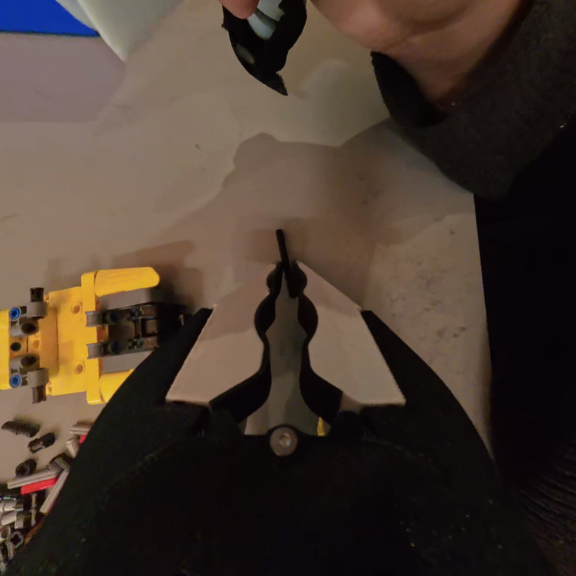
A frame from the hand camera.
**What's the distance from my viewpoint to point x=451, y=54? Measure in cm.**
10.7 centimetres

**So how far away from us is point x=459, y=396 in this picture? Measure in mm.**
160 millimetres

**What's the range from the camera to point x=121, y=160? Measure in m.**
0.161 metres

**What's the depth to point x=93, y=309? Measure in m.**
0.130 metres

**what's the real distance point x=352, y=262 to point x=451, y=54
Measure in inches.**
4.2 inches

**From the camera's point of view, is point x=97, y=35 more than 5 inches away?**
Yep

